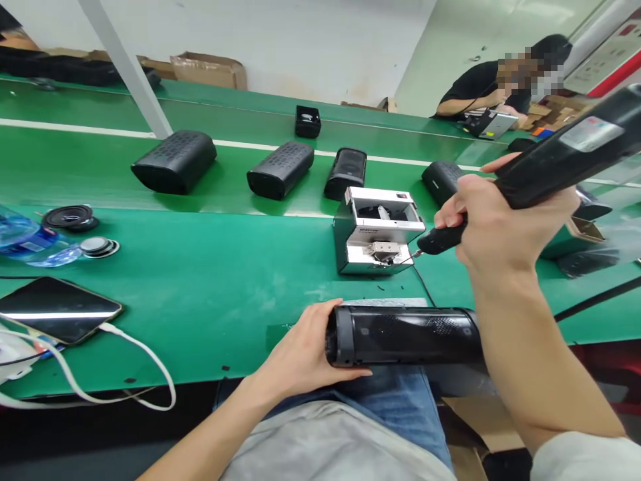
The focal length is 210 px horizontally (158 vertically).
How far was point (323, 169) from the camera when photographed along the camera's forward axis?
0.72 metres

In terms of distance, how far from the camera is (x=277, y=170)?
491mm

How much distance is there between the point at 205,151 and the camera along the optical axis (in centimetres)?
56.0

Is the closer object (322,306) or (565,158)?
(565,158)

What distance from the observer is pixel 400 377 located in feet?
1.33

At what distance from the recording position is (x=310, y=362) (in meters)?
0.27

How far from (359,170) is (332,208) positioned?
0.492 ft

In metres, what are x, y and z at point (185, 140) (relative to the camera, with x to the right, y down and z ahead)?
(-0.330, -0.327, 0.521)

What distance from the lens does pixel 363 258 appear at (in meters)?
0.38

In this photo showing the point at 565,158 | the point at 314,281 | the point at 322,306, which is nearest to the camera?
the point at 565,158

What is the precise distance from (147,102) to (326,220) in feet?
2.16

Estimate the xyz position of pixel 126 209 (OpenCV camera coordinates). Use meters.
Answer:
(-0.427, -0.091, 0.472)

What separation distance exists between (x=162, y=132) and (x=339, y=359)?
2.967 feet

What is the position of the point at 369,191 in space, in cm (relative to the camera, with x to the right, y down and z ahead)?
(9.3, -12.3, 39.6)

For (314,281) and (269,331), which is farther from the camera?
(314,281)

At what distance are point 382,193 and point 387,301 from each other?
274 millimetres

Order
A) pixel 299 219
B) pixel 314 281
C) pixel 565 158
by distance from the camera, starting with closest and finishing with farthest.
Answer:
pixel 565 158, pixel 314 281, pixel 299 219

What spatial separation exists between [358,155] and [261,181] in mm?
312

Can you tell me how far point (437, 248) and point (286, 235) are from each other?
0.32 meters

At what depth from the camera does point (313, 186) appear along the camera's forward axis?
682 millimetres

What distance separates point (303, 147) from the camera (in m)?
0.57

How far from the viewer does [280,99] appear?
1.29m
